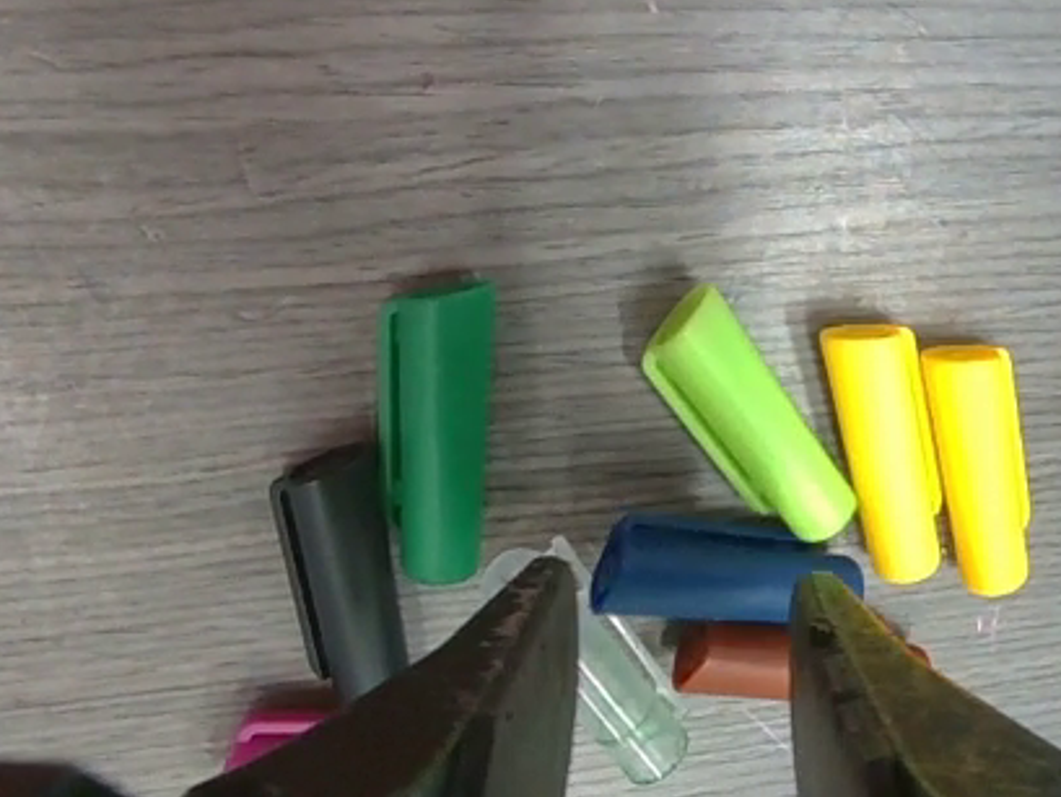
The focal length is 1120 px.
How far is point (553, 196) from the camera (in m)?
0.148
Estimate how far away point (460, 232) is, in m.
0.147
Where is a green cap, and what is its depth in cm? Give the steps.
Location: (434, 325)
Endpoints: (380, 432), (486, 432)
Size in pixels = 486 - 380 = 106 px
True size ~ 1.4 cm
Distance from the camera = focal length * true size / size in pixels = 1120 * 1.4 / 106 = 14.8 cm
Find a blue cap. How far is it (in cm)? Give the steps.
Location: (686, 567)
Endpoints: (724, 622), (731, 523)
Size in pixels = sqrt((731 - 724)**2 + (622 - 523)**2) = 99 px
True size ~ 1.4 cm
Distance from the camera = focal length * true size / size in pixels = 1120 * 1.4 / 99 = 15.8 cm
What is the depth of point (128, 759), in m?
0.163
